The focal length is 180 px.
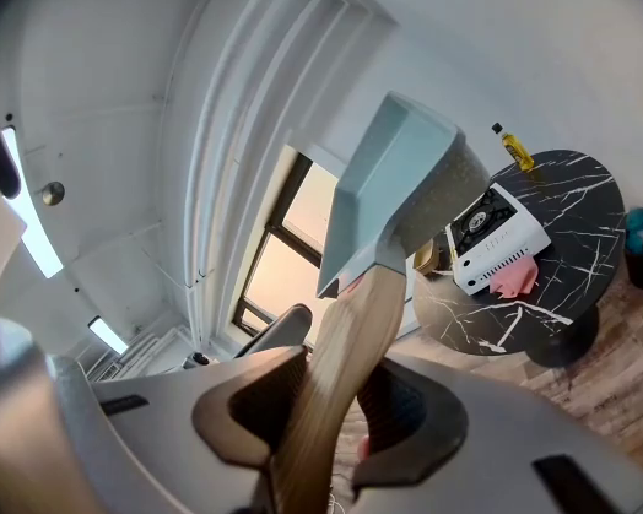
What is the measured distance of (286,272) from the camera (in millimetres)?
2335

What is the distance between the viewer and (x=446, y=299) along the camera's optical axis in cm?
53.2

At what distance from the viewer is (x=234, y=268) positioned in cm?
215.7

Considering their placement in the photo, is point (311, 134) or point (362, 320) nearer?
point (362, 320)

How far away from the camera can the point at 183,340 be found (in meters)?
3.423

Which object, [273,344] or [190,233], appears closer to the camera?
[273,344]

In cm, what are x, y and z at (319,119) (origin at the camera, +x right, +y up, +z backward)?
(-2.4, 91.1, -107.6)

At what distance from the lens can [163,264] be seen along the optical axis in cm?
287.1

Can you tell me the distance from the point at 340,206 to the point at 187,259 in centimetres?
174.3

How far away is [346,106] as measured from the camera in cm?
97.4

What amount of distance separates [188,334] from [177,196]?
316.8 cm

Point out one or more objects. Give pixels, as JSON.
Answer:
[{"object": "pink cloth", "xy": [513, 275]}]

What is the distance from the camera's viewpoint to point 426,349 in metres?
1.379

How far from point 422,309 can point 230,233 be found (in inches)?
73.67

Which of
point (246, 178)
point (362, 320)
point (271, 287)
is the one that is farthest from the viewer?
point (271, 287)

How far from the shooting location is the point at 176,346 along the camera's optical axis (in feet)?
10.720

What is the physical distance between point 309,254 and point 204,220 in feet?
3.465

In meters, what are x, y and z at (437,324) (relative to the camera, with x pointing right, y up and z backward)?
(0.361, -0.212, -0.499)
